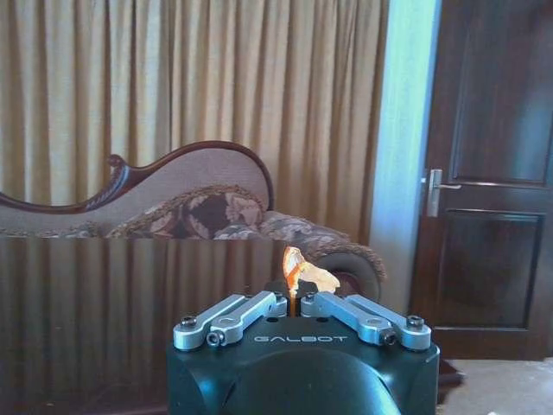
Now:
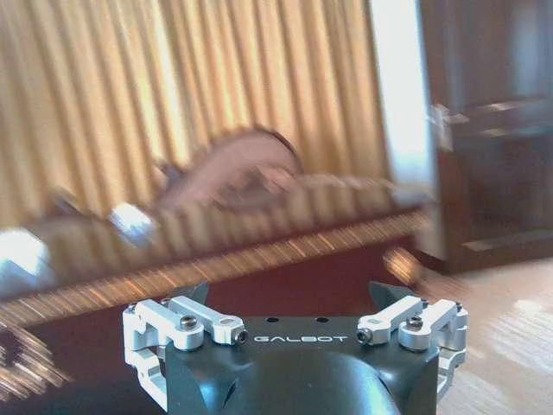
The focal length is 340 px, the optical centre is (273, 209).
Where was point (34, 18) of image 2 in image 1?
out of view
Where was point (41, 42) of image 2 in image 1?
out of view
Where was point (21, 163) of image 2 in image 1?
out of view
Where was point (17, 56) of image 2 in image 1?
out of view
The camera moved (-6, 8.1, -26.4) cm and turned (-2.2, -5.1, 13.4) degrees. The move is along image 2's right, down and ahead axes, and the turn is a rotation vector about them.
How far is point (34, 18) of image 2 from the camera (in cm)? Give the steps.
Same point in image 1: out of view, so can't triangulate
Estimated depth ≈ 194.1 cm
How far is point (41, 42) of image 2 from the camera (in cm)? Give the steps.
Same point in image 1: out of view, so can't triangulate
Estimated depth ≈ 196.8 cm
